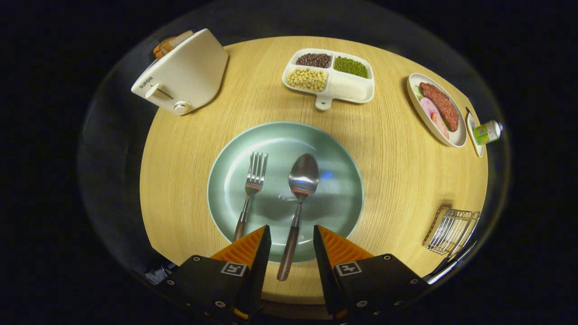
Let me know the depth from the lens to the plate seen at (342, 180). approximately 187 millimetres
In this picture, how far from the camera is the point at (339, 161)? approximately 185 millimetres
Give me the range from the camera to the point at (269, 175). approximately 205 millimetres
